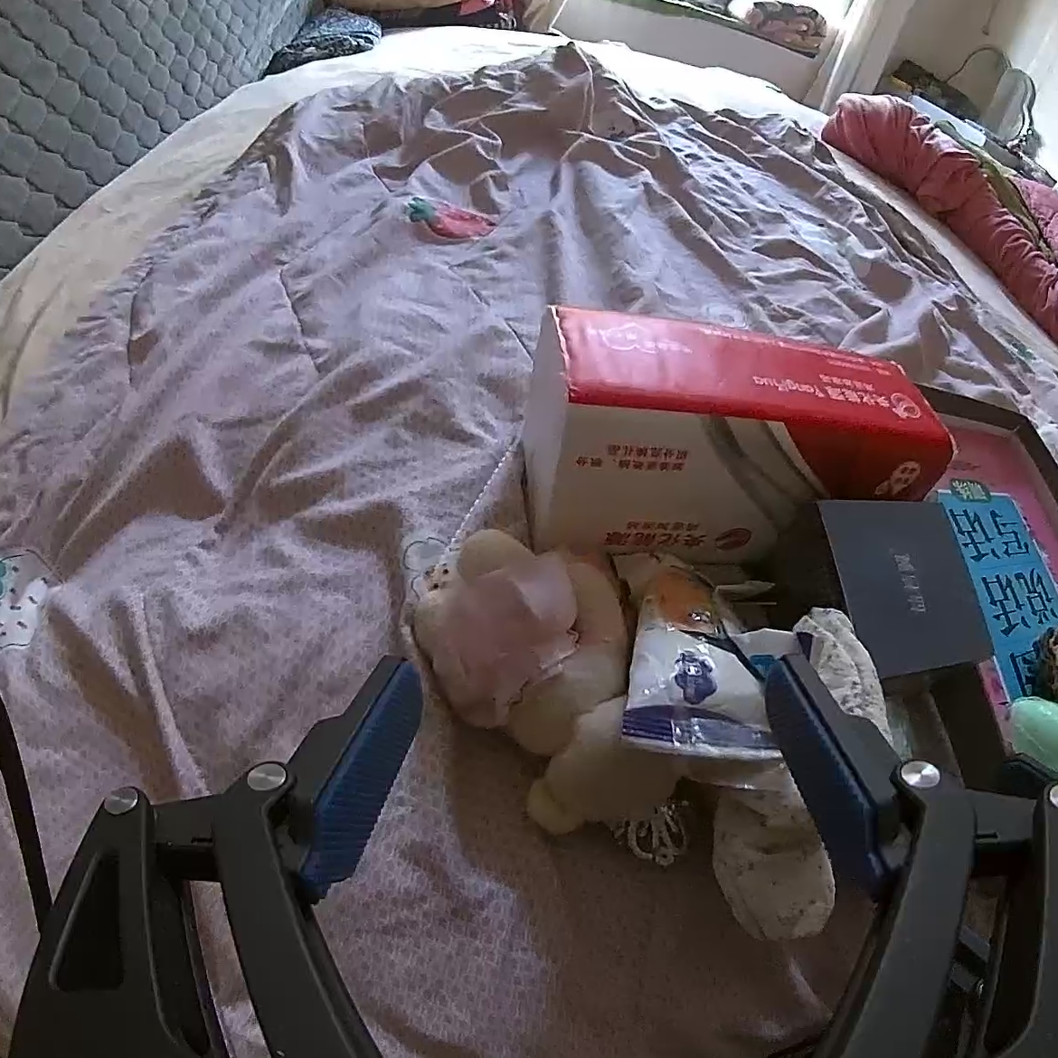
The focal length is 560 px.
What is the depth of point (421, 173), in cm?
38.0
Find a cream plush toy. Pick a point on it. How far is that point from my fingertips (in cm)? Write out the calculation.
Where the fingertips would meet: at (596, 660), depth ≈ 13.1 cm
Cream plush toy: at (524, 639), depth ≈ 16.0 cm
Forward = object depth − fingertip depth = 16.0 − 13.1 = 2.9 cm
Right of the fingertips ≈ -2.1 cm
Down from the fingertips ≈ 0.2 cm
Total distance = √(forward² + right² + down²) = √(2.9² + (-2.1)² + 0.2²) = 3.6 cm
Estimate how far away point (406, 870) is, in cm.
13.5
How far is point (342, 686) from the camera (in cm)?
16.3
